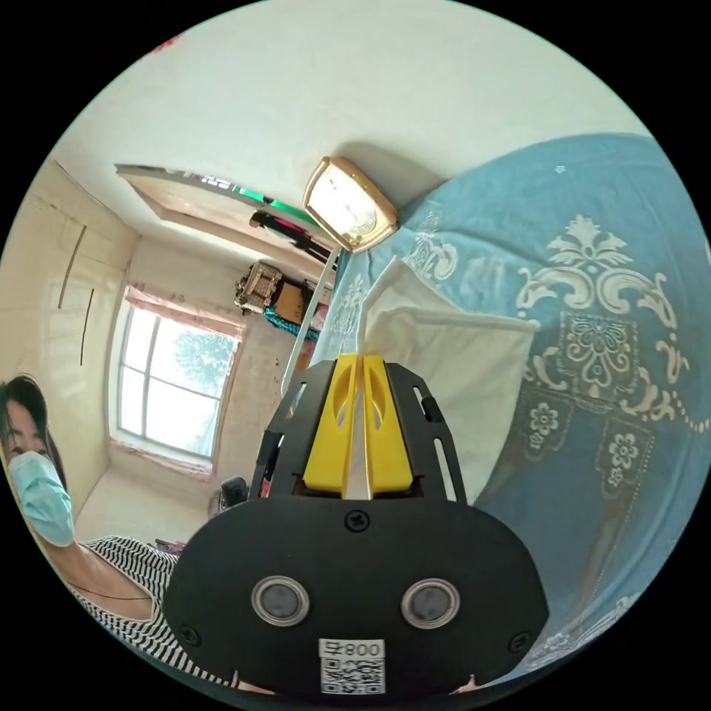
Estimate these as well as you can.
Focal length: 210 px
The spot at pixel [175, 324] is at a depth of 259.3 cm.
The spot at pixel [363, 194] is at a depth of 60.5 cm.
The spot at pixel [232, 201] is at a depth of 89.8 cm.
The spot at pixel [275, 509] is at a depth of 4.5 cm.
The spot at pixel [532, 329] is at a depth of 23.9 cm.
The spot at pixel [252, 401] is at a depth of 323.8 cm.
